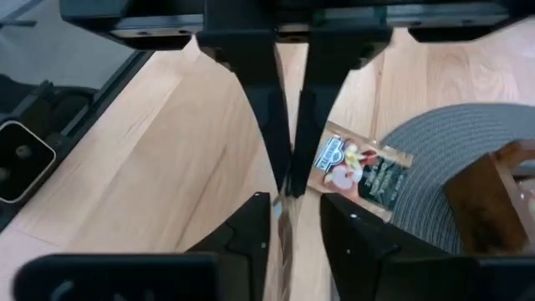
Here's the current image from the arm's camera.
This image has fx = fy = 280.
Question: Approach-axis distance from fingertips to the beige tea packet near x=359, y=167, please. (Unit: cm)
Answer: 9.9 cm

